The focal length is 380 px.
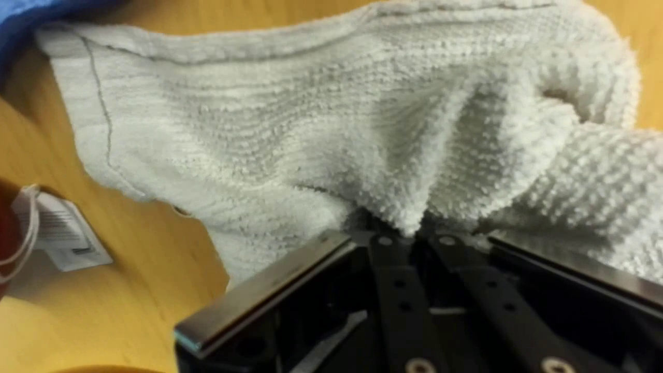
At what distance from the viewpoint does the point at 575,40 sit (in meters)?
0.125

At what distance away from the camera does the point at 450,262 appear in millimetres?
108

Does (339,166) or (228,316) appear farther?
(339,166)

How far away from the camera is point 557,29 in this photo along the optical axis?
125mm

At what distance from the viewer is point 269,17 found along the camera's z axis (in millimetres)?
140

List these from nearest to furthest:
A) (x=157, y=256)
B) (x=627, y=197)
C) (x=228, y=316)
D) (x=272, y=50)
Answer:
(x=228, y=316) < (x=627, y=197) < (x=272, y=50) < (x=157, y=256)

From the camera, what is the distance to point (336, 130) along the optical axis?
14.0cm

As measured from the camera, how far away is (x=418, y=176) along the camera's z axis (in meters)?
0.129

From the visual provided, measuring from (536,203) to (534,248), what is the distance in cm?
1.8

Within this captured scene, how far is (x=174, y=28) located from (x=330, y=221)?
9.3cm

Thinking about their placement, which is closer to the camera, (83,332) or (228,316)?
(228,316)

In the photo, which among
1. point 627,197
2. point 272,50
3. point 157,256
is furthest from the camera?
point 157,256

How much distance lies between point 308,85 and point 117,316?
0.181 metres

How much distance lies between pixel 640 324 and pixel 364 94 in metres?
0.101

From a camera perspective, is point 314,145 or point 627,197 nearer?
point 627,197

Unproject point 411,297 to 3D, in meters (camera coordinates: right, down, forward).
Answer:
(0.018, 0.025, 0.088)

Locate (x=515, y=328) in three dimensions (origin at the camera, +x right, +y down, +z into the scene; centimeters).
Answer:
(3.7, 2.8, 7.6)

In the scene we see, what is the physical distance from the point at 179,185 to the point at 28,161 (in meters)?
0.075

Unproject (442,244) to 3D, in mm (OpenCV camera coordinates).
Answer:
(35, 18, 120)

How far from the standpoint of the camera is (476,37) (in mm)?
128

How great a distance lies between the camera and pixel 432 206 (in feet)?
0.449

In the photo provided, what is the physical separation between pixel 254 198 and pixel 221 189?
1.5cm

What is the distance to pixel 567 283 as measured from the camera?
0.331ft
